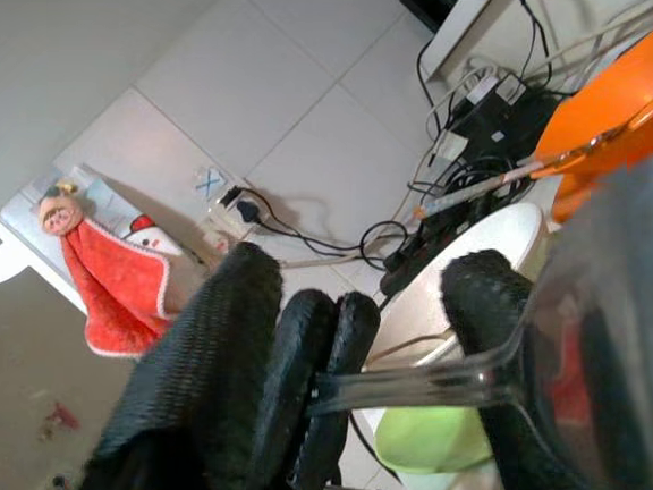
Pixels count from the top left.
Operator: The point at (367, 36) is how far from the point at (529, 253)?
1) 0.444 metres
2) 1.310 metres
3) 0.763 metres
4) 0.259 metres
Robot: 3
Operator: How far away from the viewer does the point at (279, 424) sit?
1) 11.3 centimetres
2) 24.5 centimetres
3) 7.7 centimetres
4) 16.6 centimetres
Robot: 1
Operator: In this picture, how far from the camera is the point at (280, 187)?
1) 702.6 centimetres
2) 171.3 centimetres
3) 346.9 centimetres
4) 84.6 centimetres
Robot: 4
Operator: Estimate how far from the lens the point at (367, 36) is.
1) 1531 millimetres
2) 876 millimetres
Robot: 2
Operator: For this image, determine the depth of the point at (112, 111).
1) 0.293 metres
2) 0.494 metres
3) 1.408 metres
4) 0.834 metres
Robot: 4
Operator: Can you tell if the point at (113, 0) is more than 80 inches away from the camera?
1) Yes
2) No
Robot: 2
